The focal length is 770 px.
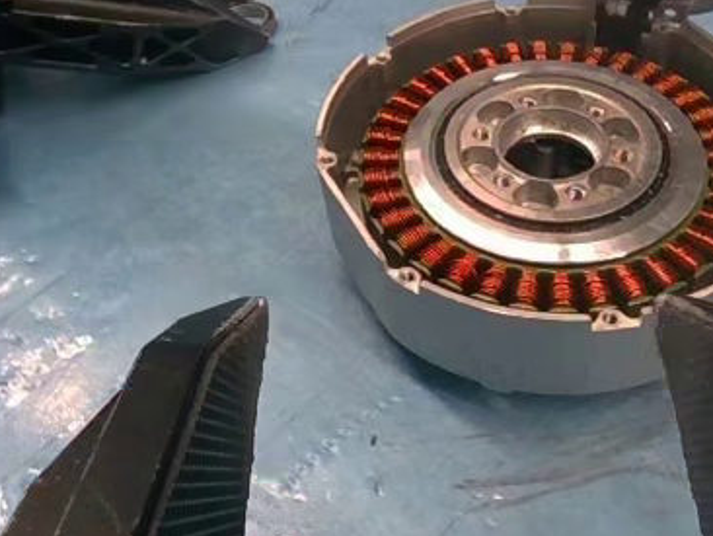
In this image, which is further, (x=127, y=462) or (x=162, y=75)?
(x=162, y=75)

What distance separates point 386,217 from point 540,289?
0.034 meters

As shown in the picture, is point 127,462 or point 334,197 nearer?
point 127,462

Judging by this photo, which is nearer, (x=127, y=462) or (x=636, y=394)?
(x=127, y=462)

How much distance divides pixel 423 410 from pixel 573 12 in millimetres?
101

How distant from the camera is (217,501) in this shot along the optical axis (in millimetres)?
80

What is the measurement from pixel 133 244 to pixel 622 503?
12.3 cm

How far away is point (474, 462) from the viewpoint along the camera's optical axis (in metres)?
0.148

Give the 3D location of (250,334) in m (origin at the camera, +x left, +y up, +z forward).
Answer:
(0.013, -0.008, 0.096)

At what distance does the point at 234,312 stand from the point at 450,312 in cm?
5.2

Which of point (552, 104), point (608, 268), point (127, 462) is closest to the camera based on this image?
point (127, 462)

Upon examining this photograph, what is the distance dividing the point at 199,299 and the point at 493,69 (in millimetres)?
86

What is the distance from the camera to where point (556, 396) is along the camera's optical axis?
0.155m

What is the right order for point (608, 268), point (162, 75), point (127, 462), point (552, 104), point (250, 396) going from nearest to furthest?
point (127, 462) → point (250, 396) → point (608, 268) → point (552, 104) → point (162, 75)

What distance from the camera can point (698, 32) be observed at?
0.549ft

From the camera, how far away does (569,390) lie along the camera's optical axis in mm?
144

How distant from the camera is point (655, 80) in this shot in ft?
0.564

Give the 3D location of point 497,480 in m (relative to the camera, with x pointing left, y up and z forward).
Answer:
(-0.027, -0.040, 0.146)

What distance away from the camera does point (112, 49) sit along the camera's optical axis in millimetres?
206

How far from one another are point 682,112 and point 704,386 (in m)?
0.092

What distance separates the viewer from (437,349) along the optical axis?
0.149 metres

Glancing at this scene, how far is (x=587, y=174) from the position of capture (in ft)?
0.500

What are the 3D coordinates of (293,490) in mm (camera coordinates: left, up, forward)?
(12, -42, 148)
